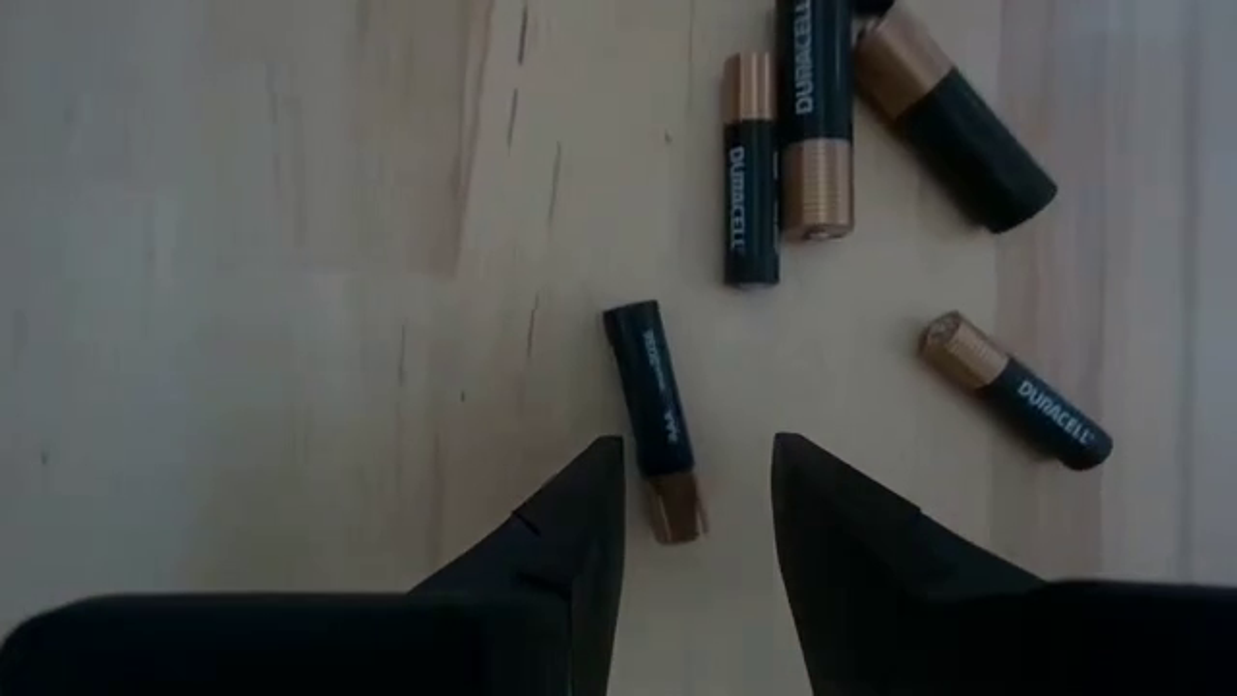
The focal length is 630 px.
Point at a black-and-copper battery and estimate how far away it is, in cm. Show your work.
Position in the image: (959, 348)
Edge pixels: (928, 325), (1100, 461)
Span in the image = √((1100 - 928)² + (461 - 325)²) = 219 px
Physical span ≈ 4.4 cm
Depth = focal length · physical span / span in the image = 630 · 4.4 / 219 = 12.7 cm
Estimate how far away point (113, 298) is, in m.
0.100
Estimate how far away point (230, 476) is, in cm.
10.2
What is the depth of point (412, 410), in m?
0.108
